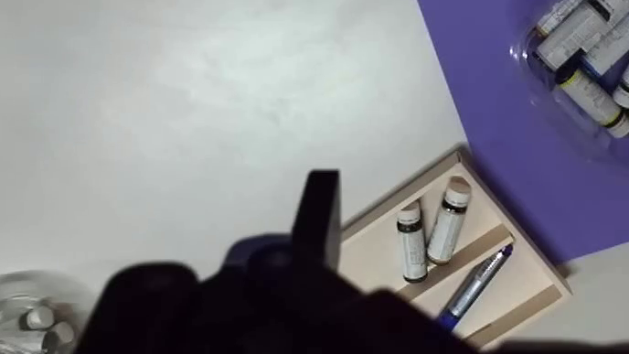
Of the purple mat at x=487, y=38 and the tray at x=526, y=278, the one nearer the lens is the purple mat.
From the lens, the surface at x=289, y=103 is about 24 in away.
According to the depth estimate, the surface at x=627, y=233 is 24 in from the camera.
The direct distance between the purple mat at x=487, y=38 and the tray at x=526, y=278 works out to 10 in.
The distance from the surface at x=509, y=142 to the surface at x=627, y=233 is 6 in.
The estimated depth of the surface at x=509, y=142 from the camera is 23 in.
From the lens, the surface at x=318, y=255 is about 5 in away.
